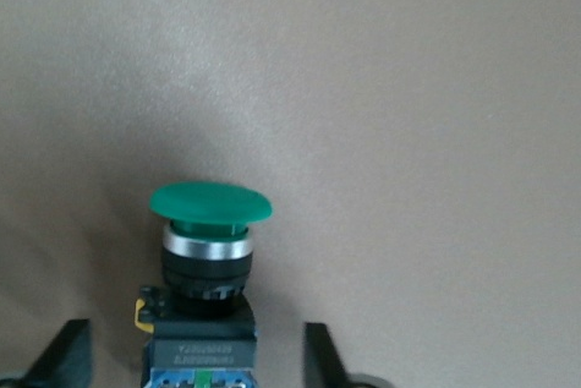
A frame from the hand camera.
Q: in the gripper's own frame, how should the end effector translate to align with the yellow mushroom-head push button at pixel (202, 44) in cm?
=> Yellow mushroom-head push button not visible.
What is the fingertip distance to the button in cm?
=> 2.6 cm.
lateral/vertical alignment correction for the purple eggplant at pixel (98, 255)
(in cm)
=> Not in view.
